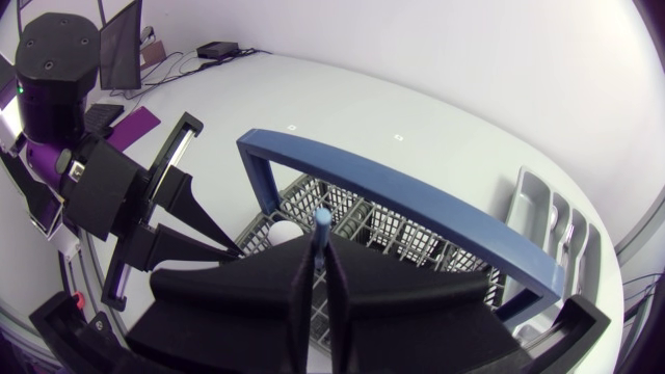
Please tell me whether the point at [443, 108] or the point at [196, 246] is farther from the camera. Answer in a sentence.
Comparing how far the point at [443, 108] and the point at [196, 246] are from the camera, the farther is the point at [443, 108].

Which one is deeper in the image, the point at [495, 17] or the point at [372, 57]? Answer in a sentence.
Measured from the camera, the farther of the point at [372, 57] and the point at [495, 17] is the point at [372, 57].

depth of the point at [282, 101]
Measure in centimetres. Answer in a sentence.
From the lens, the point at [282, 101] is about 60.5 cm away.

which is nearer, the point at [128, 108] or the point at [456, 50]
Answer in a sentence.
The point at [128, 108] and the point at [456, 50] differ in depth, and the closer of them is the point at [456, 50].

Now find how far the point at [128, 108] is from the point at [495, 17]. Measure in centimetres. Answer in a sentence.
The real-world distance between the point at [495, 17] and the point at [128, 108] is approximately 126.8 cm.

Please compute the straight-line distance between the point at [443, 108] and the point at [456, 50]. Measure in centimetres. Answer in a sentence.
The distance of the point at [443, 108] from the point at [456, 50] is about 17.6 cm.

